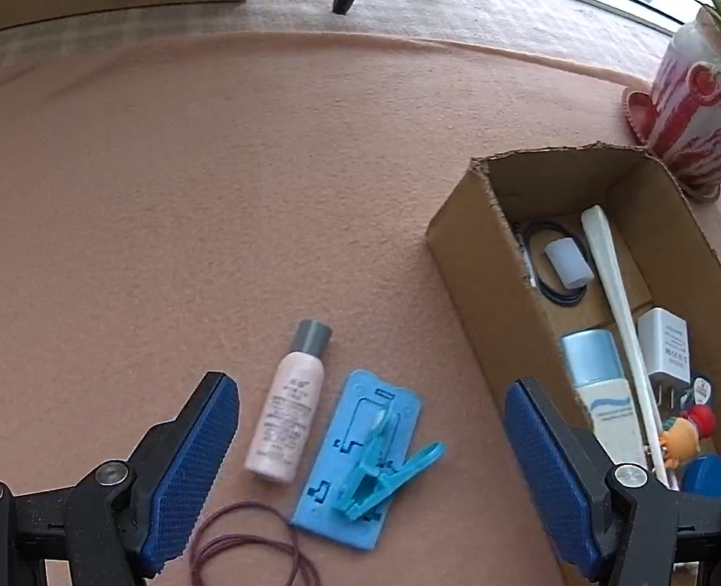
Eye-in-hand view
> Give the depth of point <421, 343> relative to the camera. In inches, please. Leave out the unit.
9.5
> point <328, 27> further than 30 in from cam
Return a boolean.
false
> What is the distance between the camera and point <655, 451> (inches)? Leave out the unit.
8.5
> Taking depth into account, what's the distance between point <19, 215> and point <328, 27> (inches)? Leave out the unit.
11.0
